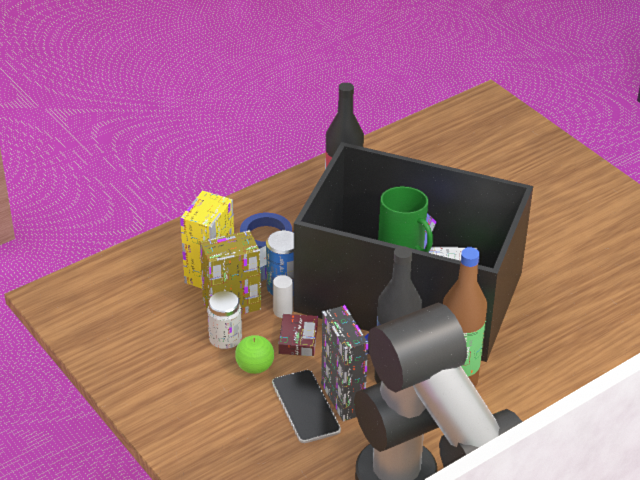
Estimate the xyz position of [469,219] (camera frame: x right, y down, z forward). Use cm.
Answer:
(28.8, -4.0, 286.1)

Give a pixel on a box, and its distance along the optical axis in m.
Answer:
[203, 227], 2.762 m

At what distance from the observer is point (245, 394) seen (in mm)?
2660

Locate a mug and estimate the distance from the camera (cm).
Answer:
[405, 218], 267.1 cm

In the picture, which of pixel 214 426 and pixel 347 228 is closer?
pixel 214 426

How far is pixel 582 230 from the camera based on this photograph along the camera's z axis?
9.888 ft

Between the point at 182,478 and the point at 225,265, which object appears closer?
the point at 182,478

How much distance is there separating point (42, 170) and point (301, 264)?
175.5 centimetres

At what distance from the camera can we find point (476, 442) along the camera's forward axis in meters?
2.310

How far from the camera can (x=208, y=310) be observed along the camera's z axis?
2709mm

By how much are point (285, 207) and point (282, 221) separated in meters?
0.077

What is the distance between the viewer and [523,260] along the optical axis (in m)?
2.942

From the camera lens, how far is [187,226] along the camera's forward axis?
2779 mm

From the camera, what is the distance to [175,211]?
416.3cm

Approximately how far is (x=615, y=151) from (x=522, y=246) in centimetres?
166.6

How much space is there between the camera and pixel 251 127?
446.5 centimetres

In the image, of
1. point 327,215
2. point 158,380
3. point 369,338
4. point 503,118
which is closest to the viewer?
point 369,338

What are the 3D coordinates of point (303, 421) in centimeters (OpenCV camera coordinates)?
(-2.9, 31.8, 260.2)

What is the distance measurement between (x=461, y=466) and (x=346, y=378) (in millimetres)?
761
